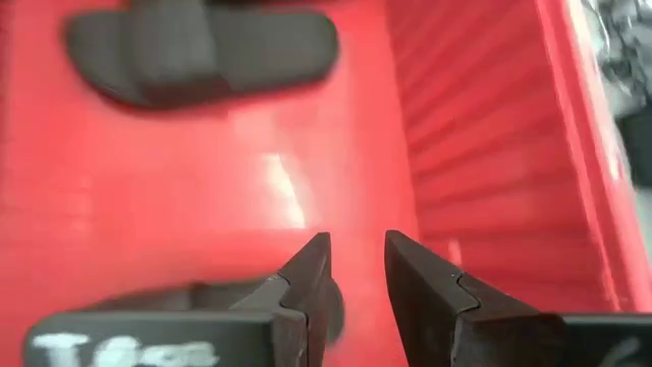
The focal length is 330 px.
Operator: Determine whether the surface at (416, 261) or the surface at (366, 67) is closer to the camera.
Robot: The surface at (416, 261)
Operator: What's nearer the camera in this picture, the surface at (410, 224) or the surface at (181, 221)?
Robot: The surface at (181, 221)
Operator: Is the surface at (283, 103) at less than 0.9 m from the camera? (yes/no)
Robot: Yes
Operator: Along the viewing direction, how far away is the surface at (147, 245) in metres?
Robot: 0.302 m
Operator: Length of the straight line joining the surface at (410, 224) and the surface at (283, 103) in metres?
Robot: 0.192 m
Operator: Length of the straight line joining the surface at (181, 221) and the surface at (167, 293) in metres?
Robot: 0.066 m
